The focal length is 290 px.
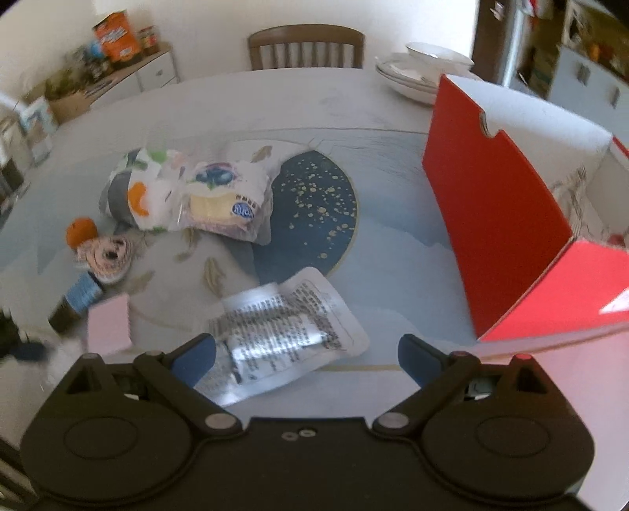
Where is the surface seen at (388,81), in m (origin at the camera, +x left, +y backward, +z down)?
(-0.120, -0.365, -0.282)

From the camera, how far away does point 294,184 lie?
26.4 cm

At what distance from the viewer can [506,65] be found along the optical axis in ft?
5.762

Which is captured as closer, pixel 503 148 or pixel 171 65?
pixel 503 148

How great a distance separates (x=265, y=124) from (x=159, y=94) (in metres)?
0.354

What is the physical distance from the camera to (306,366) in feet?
0.542

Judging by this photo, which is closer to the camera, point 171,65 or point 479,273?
point 479,273

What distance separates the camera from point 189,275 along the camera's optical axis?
0.683ft

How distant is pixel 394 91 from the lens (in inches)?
15.99

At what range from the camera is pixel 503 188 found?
0.449 feet

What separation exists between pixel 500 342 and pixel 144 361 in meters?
0.203

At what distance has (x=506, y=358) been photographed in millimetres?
157

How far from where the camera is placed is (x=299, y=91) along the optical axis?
40.9 centimetres

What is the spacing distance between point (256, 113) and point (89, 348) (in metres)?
0.353

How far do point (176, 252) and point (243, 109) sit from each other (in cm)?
27.2

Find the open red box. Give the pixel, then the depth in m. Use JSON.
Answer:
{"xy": [503, 219], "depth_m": 0.139}

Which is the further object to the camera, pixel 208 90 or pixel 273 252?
pixel 208 90

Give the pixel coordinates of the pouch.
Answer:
[283, 337]

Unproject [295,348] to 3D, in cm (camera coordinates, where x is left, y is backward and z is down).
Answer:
(0.8, -16.9, 4.8)
